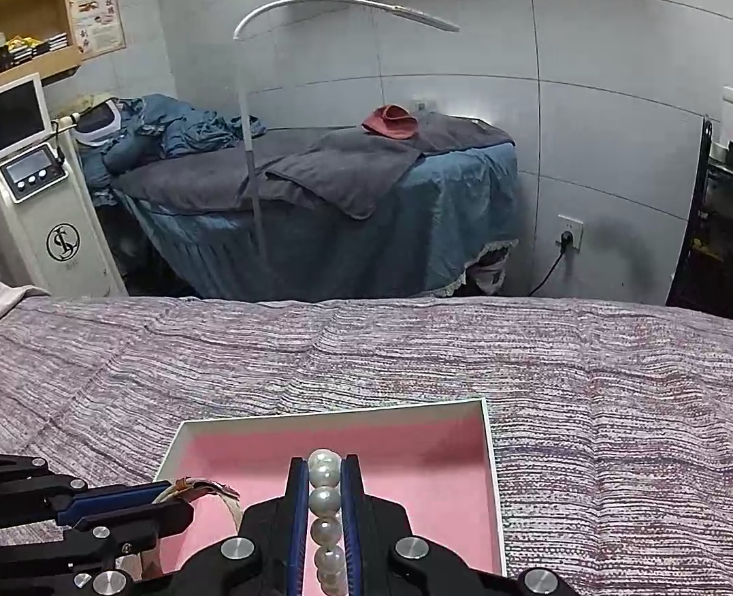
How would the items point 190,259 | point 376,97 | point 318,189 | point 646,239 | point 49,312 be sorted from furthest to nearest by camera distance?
point 376,97 → point 190,259 → point 646,239 → point 318,189 → point 49,312

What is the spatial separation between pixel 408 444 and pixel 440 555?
177mm

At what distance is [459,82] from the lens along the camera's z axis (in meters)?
1.199

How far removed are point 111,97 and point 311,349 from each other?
2.445m

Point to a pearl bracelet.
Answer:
(328,520)

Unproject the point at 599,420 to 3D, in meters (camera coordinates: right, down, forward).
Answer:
(0.161, 0.076, 0.243)

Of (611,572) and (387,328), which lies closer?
(611,572)

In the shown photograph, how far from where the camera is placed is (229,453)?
26.2cm

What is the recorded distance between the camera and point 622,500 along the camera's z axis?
0.617 ft

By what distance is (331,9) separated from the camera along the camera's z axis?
1.347 metres

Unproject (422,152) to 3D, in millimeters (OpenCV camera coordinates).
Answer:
(115, -294, 805)

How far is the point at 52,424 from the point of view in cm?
32.2

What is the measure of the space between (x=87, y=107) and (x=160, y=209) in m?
1.191

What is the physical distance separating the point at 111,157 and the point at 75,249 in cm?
57.9

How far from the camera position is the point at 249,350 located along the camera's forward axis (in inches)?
15.61

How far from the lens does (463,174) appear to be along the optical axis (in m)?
0.844

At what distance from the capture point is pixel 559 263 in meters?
1.255

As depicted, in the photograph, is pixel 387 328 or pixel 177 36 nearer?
pixel 387 328
